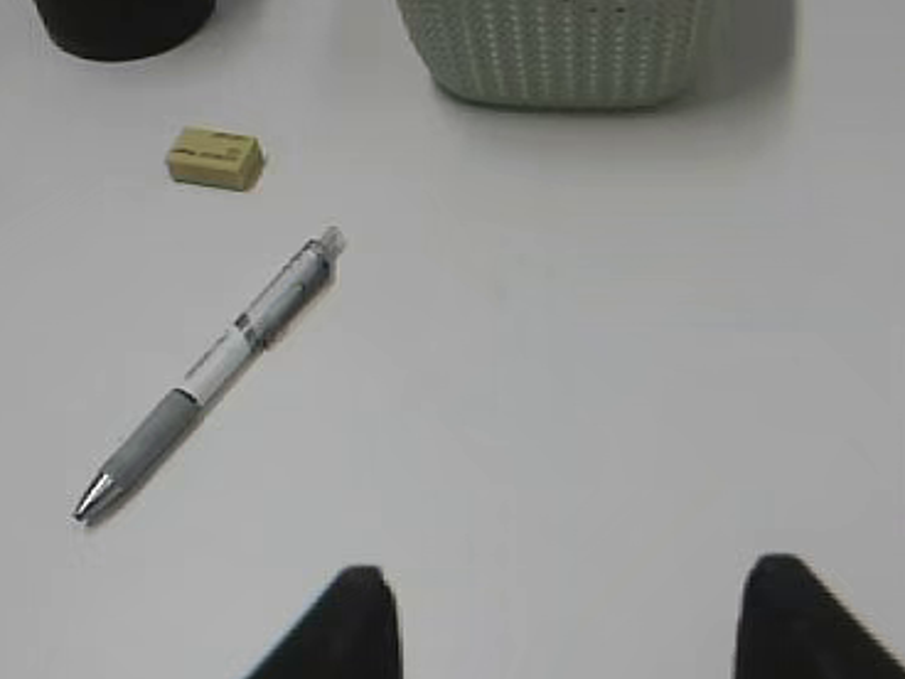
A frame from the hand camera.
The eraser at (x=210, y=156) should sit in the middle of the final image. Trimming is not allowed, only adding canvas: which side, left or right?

left

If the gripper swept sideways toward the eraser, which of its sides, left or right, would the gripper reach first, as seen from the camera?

right

